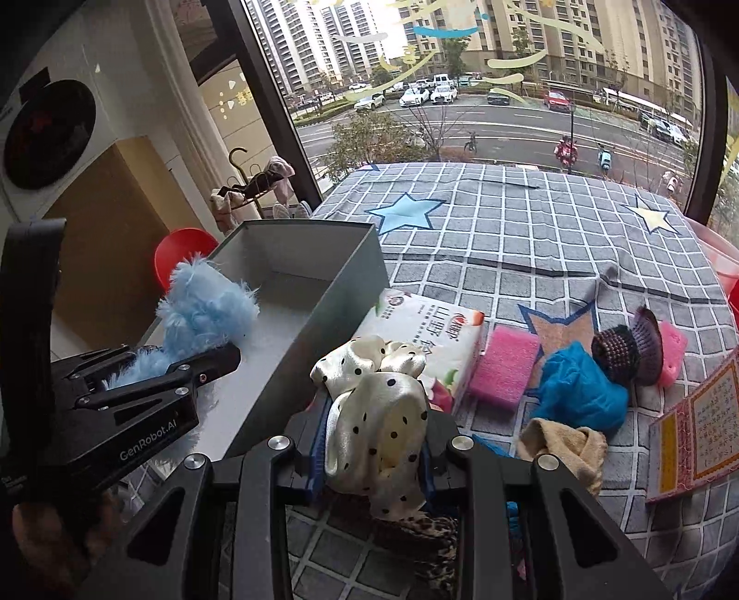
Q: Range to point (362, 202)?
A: 48.9 cm.
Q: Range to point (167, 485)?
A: 5.2 cm.
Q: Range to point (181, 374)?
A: 12.6 cm.
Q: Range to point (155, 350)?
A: 14.3 cm.
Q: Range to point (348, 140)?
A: 102.4 cm.
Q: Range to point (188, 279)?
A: 15.1 cm.
